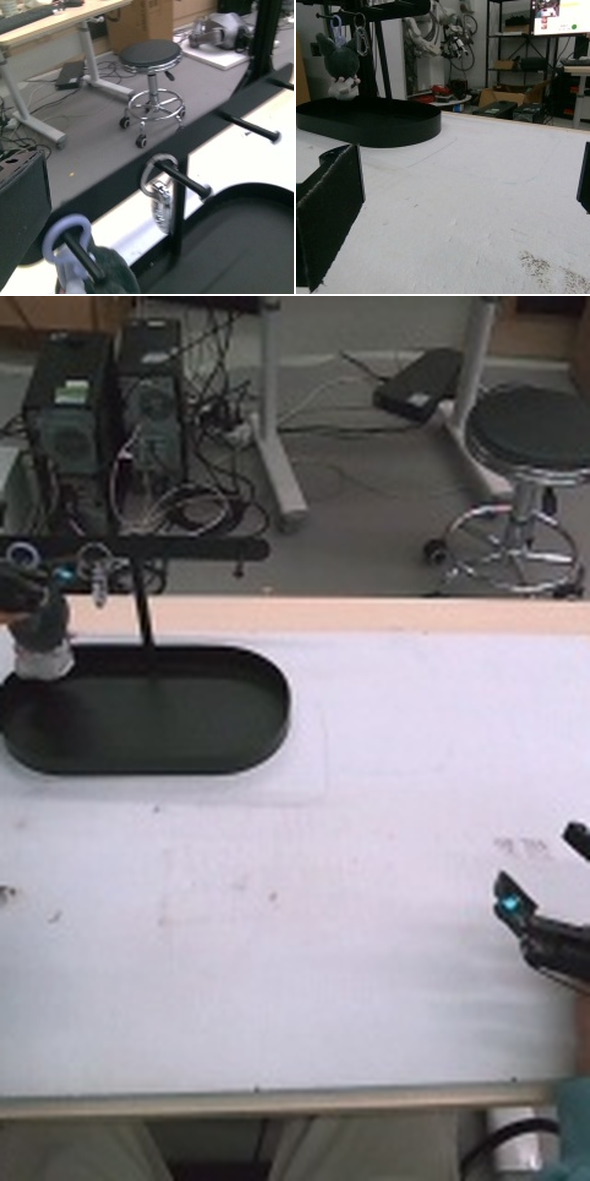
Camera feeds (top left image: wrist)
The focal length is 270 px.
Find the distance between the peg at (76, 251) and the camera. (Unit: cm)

12.3 cm.

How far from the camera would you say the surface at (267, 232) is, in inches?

12.4 in.

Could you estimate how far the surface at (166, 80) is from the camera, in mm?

2024 mm.

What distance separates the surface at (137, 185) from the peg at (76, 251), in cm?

5.3 cm.

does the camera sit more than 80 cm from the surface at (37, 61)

Yes.

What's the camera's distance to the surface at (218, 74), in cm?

203.2 cm.

